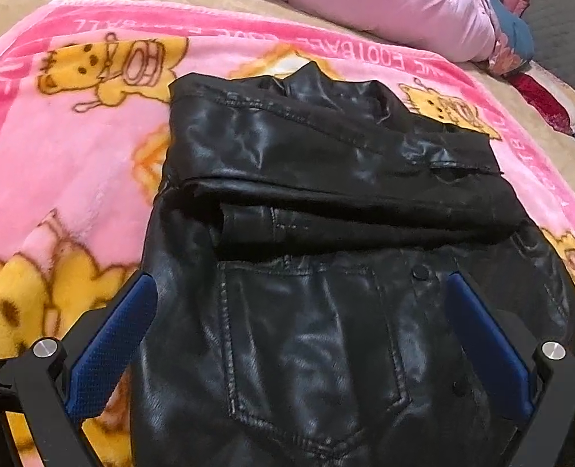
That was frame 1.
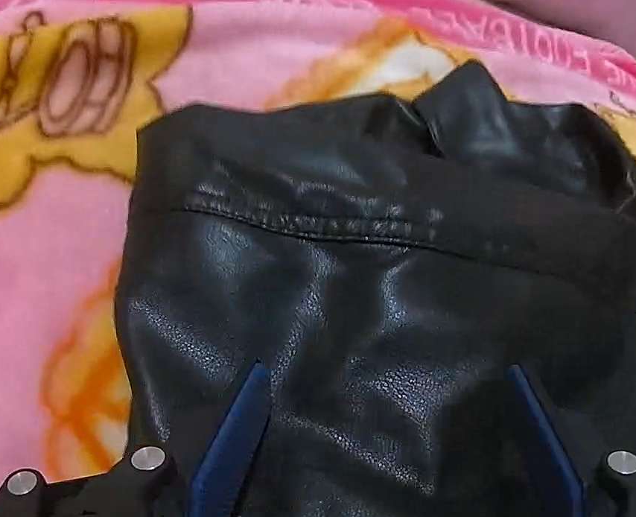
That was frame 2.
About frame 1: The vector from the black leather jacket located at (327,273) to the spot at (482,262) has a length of 0.180 meters.
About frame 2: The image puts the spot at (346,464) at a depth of 0.104 meters.
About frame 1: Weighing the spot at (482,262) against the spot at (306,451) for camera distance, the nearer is the spot at (306,451).
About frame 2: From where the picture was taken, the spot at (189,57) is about 0.266 meters away.
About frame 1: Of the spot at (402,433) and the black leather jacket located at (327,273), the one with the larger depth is the black leather jacket located at (327,273).
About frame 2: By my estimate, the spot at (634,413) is 0.131 meters from the camera.
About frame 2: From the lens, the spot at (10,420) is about 0.121 meters away.
